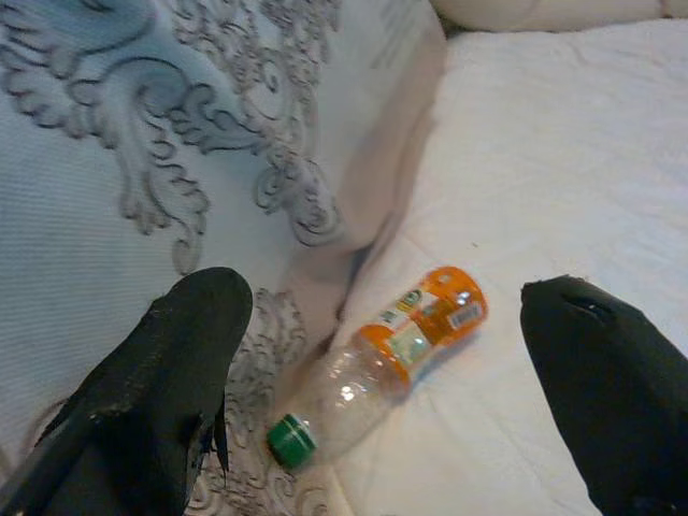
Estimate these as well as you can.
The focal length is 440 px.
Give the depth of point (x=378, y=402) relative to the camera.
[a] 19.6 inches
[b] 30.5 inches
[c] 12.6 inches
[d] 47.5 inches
[c] 12.6 inches
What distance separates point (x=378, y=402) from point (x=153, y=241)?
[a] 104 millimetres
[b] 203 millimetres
[b] 203 millimetres
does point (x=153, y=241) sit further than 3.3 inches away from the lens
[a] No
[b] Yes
[b] Yes
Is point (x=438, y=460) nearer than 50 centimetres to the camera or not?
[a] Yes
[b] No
[a] Yes
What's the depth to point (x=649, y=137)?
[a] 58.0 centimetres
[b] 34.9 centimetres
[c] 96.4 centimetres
[a] 58.0 centimetres
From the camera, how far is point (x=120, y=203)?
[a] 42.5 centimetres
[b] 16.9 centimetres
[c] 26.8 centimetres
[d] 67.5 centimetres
[b] 16.9 centimetres
